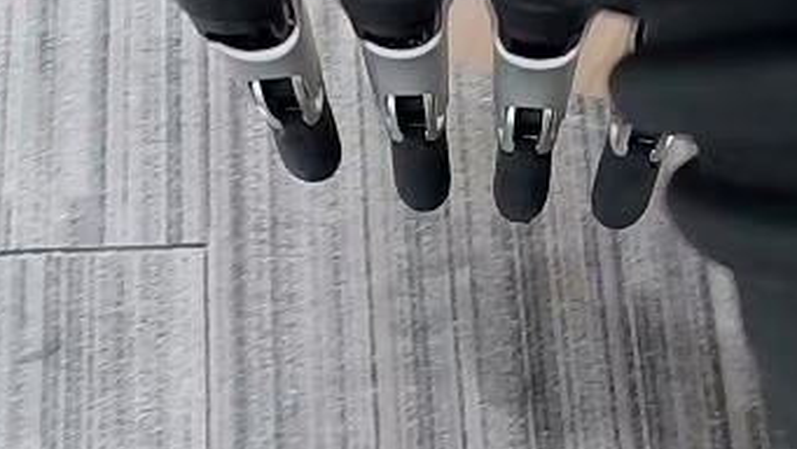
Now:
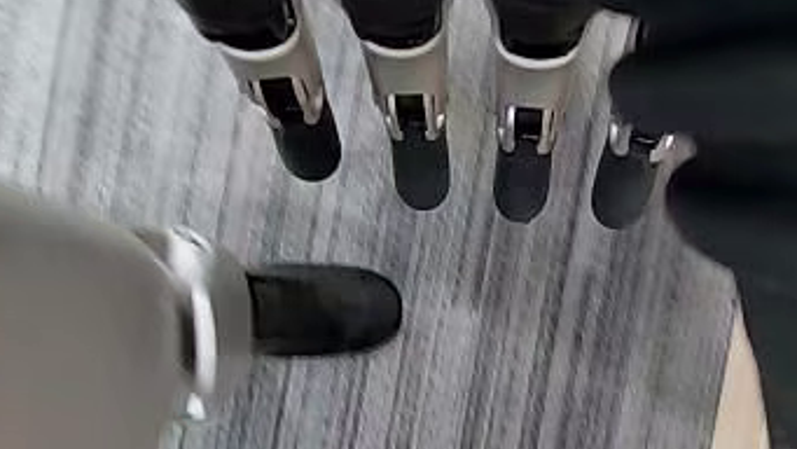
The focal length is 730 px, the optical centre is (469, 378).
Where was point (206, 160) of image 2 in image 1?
[354, 405]
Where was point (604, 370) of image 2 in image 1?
out of view
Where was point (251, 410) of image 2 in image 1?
out of view
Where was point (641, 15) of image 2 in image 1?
on the gripper
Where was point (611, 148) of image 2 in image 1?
on the gripper
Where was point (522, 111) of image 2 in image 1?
on the gripper
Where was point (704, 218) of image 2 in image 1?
on the gripper
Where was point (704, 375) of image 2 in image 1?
out of view
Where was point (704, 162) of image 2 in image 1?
on the gripper
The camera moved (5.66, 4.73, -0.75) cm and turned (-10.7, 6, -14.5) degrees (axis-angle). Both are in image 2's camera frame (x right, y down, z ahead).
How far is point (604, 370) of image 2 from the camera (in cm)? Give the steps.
Same point in image 1: out of view, so can't triangulate
Estimated depth ~ 55.9 cm
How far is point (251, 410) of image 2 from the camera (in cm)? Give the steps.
Same point in image 1: out of view, so can't triangulate
Estimated depth ~ 51.9 cm
